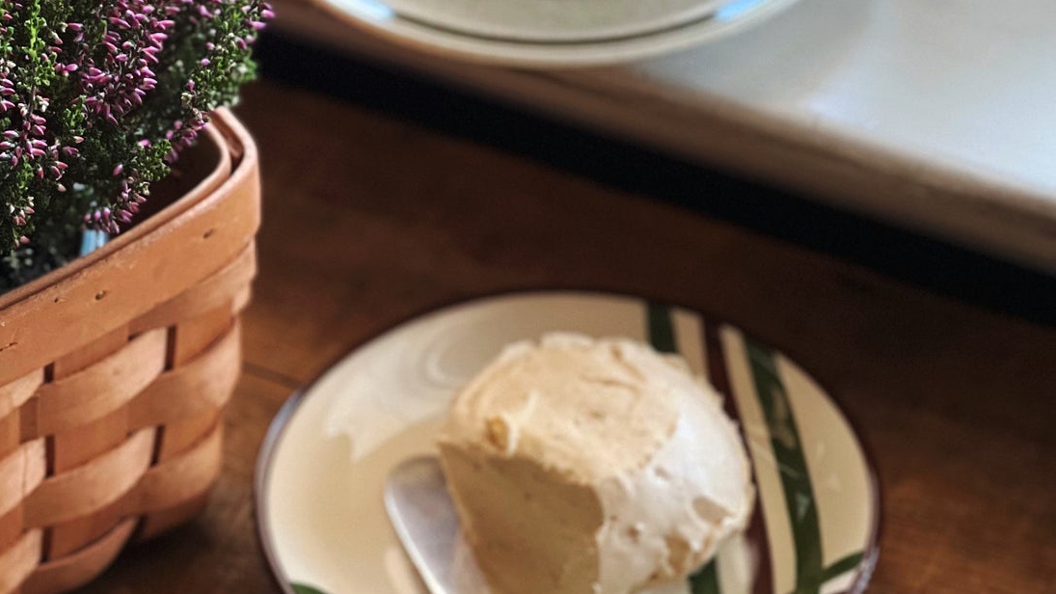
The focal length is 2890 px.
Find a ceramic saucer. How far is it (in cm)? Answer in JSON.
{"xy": [556, 31], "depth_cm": 76.6}
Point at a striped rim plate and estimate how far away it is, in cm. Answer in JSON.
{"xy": [408, 414], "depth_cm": 76.7}
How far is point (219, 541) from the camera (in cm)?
76.1
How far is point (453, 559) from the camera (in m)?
0.732
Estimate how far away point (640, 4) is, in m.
0.778
